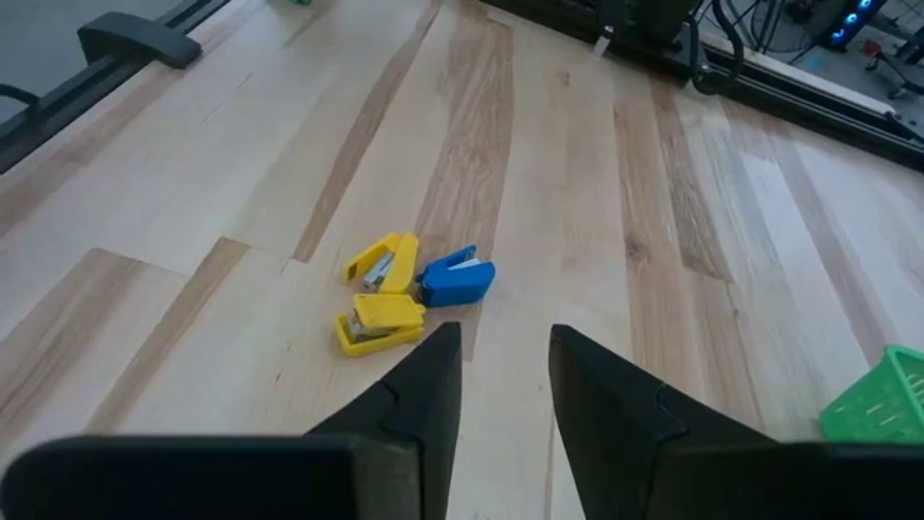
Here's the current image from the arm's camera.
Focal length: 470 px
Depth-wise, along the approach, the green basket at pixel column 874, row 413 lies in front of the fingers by 0.093 meters.
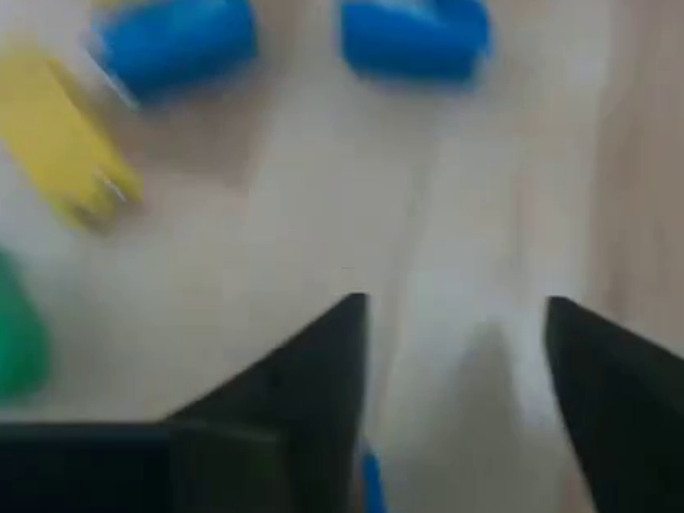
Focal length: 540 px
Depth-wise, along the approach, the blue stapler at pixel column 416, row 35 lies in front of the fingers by 0.046 meters.
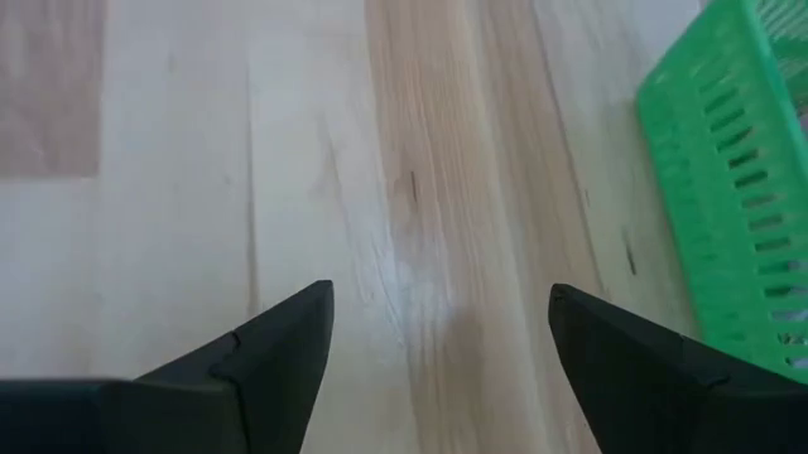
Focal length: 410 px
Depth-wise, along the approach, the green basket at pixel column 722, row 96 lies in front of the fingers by 0.045 meters.
